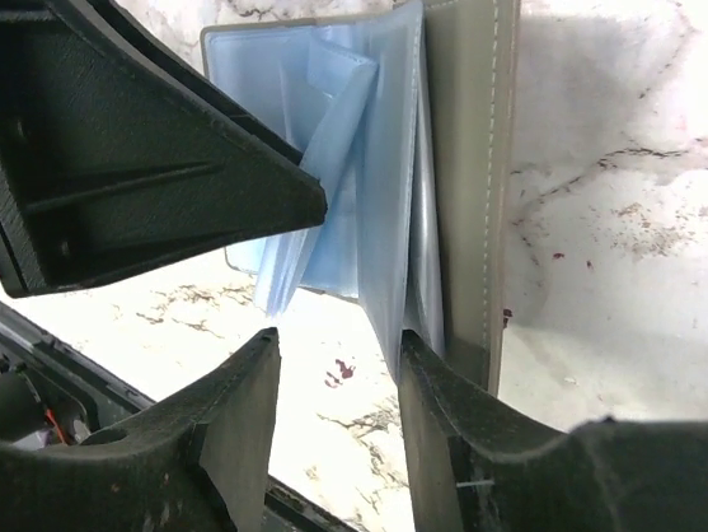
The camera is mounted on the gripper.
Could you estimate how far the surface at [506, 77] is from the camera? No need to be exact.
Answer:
From the lens, the surface at [506, 77] is about 10 cm away.
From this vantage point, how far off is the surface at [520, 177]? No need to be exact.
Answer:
The distance from the camera to the surface at [520, 177] is 15 cm.
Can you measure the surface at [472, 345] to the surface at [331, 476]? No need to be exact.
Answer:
distance from the surface at [472, 345] to the surface at [331, 476] is roughly 15 cm
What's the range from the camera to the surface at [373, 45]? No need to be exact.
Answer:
In camera coordinates, the surface at [373, 45] has a depth of 15 cm.
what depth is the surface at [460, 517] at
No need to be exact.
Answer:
Along the camera's viewing axis, the surface at [460, 517] is 6 cm out.
